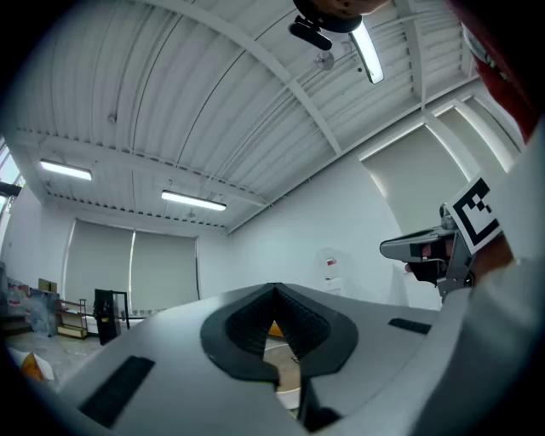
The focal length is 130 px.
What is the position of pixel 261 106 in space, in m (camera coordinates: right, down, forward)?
(-0.126, -1.347, 1.253)

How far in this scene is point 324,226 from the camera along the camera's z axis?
2.133 m

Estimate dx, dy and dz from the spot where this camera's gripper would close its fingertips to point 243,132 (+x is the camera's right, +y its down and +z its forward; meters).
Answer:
(-0.389, -1.218, 1.407)

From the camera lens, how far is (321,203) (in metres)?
2.239

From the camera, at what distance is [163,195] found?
164.4 cm

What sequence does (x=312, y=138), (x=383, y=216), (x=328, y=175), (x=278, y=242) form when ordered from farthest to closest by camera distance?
(x=278, y=242) > (x=328, y=175) > (x=312, y=138) > (x=383, y=216)

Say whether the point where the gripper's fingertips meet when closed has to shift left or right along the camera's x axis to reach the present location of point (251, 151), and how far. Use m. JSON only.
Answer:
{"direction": "left", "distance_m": 0.326}

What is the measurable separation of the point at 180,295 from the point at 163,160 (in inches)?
122.10

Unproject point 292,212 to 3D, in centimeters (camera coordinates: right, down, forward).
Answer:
(41.6, -13.6, 263.9)

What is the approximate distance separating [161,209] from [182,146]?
1874 mm

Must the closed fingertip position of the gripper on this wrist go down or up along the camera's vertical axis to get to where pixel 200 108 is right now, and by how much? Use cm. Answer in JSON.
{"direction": "up", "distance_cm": 131.6}

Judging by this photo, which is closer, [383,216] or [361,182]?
[383,216]

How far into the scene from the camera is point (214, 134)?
4.701ft

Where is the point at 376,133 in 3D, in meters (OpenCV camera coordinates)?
(1.836, -1.513, 1.642)

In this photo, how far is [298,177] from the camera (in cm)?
242.7

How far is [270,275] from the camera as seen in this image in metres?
2.743

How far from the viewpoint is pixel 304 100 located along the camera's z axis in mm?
1110

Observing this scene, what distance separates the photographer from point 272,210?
3.048 meters

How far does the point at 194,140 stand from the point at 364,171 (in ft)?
8.522

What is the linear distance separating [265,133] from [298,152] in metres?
0.697

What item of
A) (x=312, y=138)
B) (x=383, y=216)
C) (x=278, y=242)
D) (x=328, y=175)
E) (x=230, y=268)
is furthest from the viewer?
(x=230, y=268)

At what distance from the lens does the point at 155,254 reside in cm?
251.3

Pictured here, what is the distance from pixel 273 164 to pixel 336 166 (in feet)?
3.802

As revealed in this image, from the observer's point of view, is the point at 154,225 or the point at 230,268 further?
the point at 230,268

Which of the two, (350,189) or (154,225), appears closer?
(350,189)

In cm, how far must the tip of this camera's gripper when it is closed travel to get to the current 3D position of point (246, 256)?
351.5

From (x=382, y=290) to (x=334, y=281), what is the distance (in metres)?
0.747
